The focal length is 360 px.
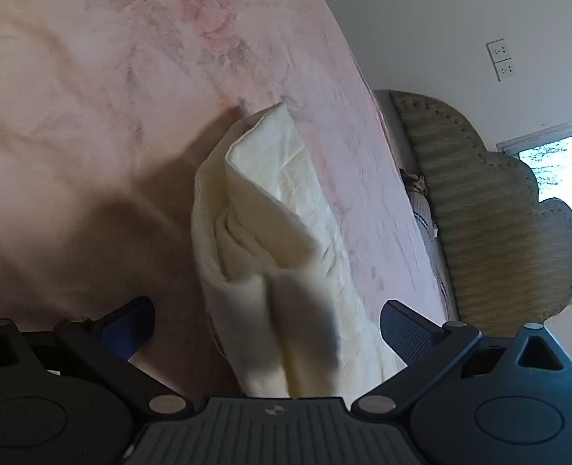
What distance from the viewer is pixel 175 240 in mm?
160

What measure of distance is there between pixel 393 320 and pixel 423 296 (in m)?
0.660

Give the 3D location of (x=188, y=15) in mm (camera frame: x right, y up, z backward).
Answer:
(-62, 140, -194)

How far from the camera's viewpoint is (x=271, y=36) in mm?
307

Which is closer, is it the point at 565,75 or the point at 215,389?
the point at 215,389

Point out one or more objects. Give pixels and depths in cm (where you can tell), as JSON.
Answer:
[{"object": "pants", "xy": [263, 241]}, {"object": "white double wall socket", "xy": [501, 59], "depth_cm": 113.7}, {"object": "bed", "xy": [38, 112], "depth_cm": 10.3}]

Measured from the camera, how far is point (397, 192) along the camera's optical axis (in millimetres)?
680

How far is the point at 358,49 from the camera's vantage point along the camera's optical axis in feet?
4.304

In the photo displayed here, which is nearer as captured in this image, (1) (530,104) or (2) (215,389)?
(2) (215,389)

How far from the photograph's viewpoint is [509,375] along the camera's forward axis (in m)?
0.065

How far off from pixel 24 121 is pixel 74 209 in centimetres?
3.9

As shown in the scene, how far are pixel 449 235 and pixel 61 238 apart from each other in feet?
5.542

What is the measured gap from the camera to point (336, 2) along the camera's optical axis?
1.227 meters

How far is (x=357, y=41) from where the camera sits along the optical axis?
4.245 feet

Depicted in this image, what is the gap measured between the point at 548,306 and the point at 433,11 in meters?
1.637

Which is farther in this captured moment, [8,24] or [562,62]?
[562,62]

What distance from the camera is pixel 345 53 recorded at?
1.883 feet

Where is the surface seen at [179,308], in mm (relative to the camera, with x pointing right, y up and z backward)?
(-48, -35, -155)
